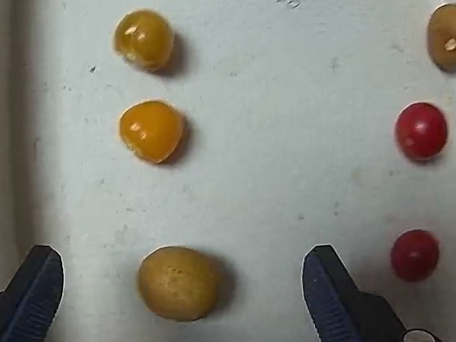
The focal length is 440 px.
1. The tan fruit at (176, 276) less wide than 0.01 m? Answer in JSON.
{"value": false}
